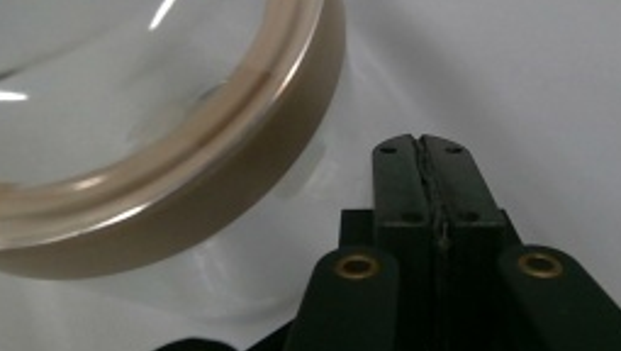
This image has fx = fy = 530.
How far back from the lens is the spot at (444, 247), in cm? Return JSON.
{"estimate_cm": 7.6}

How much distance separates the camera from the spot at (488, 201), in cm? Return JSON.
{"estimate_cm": 7.9}

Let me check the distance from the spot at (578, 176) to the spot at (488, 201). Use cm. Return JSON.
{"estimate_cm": 8.8}

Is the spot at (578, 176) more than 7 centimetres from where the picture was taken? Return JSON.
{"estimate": true}

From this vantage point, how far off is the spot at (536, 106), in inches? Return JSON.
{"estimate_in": 6.3}

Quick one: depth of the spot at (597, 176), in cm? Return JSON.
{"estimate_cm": 14.9}

